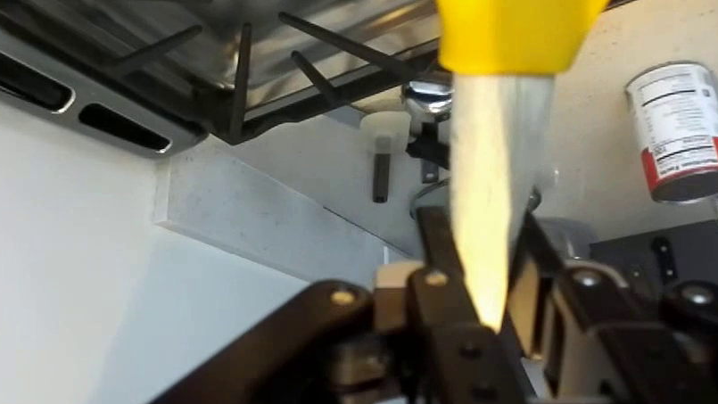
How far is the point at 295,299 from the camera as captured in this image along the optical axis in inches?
4.68

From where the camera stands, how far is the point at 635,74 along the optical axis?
0.62 metres

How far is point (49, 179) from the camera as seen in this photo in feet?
1.72

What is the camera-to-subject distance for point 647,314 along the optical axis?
11.4cm

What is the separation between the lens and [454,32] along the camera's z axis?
0.13 meters

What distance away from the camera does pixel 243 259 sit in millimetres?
716

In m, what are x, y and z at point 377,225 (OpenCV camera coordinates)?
(0.026, 0.032, 0.932)

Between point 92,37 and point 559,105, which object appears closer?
point 92,37

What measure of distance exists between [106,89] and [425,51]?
9.96 inches

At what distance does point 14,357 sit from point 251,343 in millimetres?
449

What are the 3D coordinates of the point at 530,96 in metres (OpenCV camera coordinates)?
(0.035, -0.022, 0.133)

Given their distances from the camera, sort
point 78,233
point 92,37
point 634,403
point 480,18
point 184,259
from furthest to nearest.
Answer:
point 184,259 > point 78,233 > point 92,37 > point 480,18 > point 634,403

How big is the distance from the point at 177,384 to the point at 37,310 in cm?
46.1

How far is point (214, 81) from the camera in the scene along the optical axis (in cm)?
57.3

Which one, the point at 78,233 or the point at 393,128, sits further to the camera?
the point at 393,128

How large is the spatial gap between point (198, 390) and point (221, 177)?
61.2 centimetres

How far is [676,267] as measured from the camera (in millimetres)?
1033

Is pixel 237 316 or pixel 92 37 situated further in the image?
pixel 237 316

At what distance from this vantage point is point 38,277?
1.655 ft

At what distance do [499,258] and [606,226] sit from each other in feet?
3.08

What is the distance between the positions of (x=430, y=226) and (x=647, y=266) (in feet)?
3.29

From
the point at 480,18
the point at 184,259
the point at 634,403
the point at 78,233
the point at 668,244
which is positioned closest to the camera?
the point at 634,403

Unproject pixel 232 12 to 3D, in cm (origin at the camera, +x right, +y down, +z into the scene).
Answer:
(-9.3, -14.0, 47.5)
